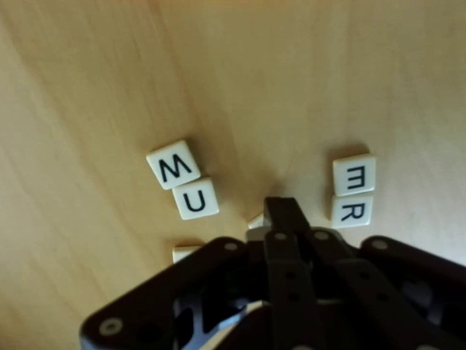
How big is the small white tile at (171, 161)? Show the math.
Real size ≈ 1.9 cm
Endpoints: (164, 146), (182, 184)
Size in pixels = √((182 - 164)² + (184 - 146)²) = 42 px
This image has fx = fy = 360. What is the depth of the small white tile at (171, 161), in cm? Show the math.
Distance = focal length · real size / size in pixels = 360 · 1.9 / 42 = 16.3 cm
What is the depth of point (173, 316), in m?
0.09
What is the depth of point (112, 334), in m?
0.08
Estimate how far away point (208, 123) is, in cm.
15.2
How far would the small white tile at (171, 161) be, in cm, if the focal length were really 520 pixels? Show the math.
Distance = focal length · real size / size in pixels = 520 · 1.9 / 42 = 23.5 cm
